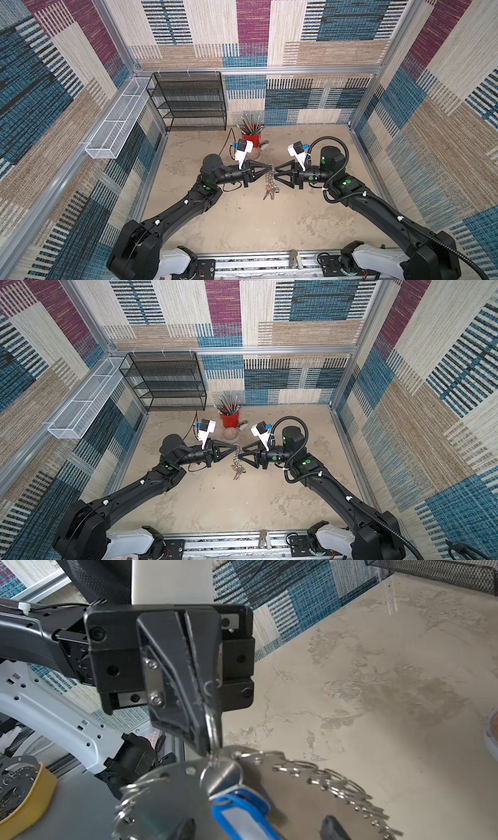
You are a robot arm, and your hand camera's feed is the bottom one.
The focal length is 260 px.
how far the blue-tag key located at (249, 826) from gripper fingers My estimate: 0.5 cm.
